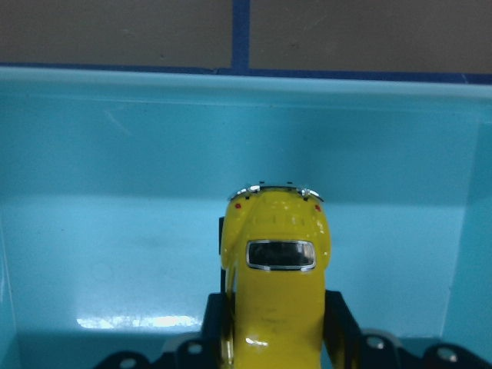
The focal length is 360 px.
As the gripper's camera sees it, which way, up or down, to aim at the car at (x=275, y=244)?
=> Up
